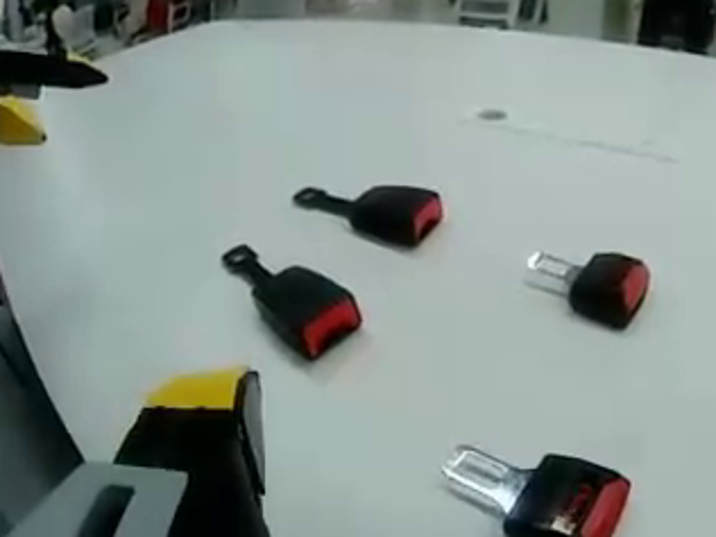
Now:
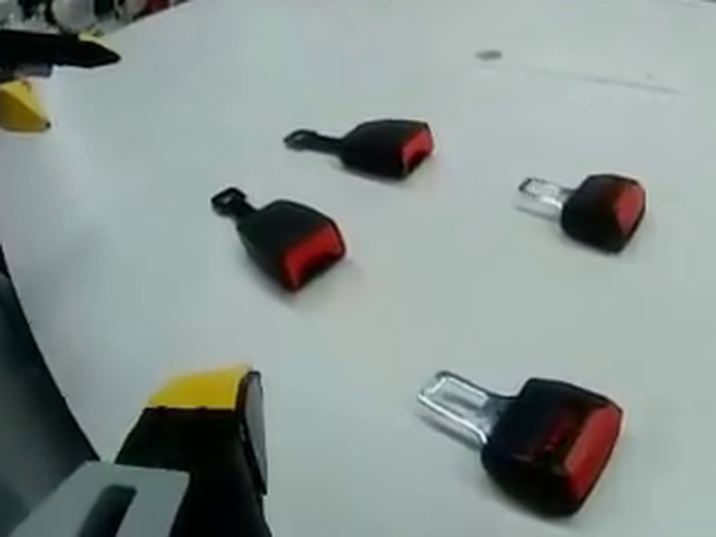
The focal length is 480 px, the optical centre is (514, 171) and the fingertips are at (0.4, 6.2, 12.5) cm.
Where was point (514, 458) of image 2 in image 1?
[533, 525]
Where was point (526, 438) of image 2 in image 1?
[545, 508]
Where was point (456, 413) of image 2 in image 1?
[478, 484]
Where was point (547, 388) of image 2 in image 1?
[562, 463]
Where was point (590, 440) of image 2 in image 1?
[603, 510]
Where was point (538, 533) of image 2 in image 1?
out of view
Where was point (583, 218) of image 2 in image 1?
[590, 297]
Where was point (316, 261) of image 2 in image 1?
[333, 333]
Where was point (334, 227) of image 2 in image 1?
[351, 300]
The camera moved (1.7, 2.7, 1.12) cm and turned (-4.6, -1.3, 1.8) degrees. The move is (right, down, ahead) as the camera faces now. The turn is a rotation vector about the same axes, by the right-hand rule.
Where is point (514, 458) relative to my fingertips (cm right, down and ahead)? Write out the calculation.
In image 1: (533, 525)
Lens distortion: too large to triangulate
Depth ~ 16.0 cm
Right of the camera ~ 0.0 cm
Down from the camera ~ 11.0 cm
From the fingertips = (right, down, depth) - fingertips = (0.0, 11.0, 16.0) - (0.4, 6.2, 12.5) = (-0.4, 4.8, 3.5) cm
Between the fingers? no
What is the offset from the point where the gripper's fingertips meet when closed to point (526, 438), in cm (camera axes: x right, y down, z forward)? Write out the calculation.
In image 1: (545, 508)
Lens distortion: too large to triangulate
Depth ~ 16.6 cm
Right of the camera ~ 0.5 cm
Down from the camera ~ 10.4 cm
From the fingertips = (right, down, depth) - fingertips = (0.5, 10.4, 16.6) - (0.4, 6.2, 12.5) = (0.1, 4.2, 4.1) cm
Between the fingers? no
